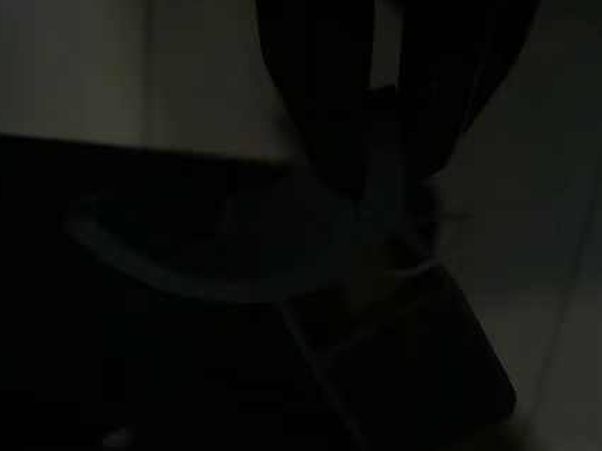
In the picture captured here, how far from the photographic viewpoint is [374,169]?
0.091 meters

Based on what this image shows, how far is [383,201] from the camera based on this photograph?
0.097m

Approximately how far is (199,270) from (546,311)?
0.802 metres

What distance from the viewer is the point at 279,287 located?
0.361 feet

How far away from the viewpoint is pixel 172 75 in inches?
27.53

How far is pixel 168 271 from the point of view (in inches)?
4.30

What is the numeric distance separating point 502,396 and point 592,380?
2.713ft

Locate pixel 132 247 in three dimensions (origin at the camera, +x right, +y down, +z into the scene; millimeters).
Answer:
(-32, 4, 109)

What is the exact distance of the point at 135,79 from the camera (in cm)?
70.0

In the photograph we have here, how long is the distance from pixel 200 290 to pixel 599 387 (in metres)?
0.906

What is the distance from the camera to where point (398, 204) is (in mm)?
98

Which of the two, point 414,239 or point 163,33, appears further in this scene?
point 163,33

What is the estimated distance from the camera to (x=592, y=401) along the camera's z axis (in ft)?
2.766

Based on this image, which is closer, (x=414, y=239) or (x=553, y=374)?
(x=414, y=239)

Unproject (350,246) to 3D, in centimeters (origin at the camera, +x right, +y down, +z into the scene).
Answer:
(1.0, 0.4, 10.9)

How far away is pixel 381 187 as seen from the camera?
0.094 metres

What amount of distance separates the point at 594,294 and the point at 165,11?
2.288ft

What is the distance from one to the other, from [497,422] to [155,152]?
0.645 meters

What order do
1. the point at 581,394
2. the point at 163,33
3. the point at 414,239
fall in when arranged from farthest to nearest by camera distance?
the point at 581,394
the point at 163,33
the point at 414,239

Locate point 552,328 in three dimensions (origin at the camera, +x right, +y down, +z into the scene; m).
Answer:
(0.377, 0.154, 0.813)

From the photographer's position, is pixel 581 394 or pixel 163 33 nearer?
pixel 163 33

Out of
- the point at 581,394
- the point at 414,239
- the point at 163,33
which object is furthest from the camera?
the point at 581,394
